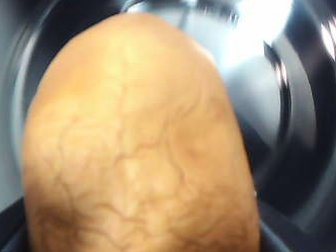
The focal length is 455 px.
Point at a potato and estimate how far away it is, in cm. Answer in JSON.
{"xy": [140, 186], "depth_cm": 8.3}
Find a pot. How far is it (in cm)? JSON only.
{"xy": [322, 71], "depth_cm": 26.2}
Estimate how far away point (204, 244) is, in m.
0.084
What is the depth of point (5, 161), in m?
0.252
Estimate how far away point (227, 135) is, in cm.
9.7
